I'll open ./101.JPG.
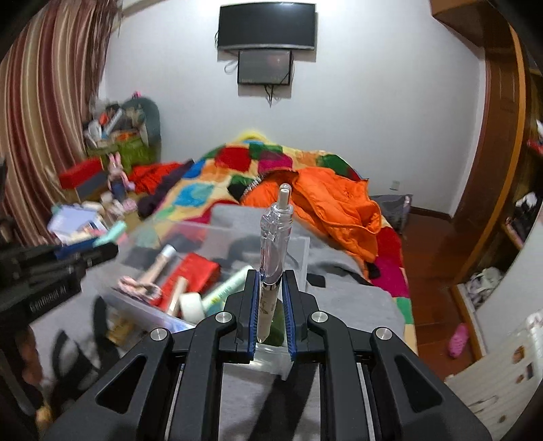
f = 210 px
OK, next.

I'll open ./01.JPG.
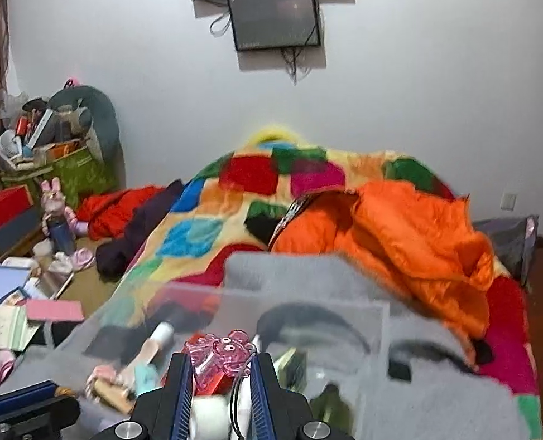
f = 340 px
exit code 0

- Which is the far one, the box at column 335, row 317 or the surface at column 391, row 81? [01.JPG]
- the surface at column 391, row 81
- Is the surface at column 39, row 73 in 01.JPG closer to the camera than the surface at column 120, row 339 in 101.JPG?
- no
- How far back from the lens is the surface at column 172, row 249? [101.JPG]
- 12.9 inches
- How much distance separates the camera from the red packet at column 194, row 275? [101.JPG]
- 10.8 inches
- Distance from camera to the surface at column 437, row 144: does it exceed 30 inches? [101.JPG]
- yes
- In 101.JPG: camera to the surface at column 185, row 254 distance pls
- 13.0 inches
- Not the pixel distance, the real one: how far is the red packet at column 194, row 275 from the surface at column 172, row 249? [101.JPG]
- 3.3 inches
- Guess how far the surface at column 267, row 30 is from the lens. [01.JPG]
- 56.3 inches
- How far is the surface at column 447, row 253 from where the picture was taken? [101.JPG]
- 51.6 inches
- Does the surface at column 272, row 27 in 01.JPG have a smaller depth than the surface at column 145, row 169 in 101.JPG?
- no
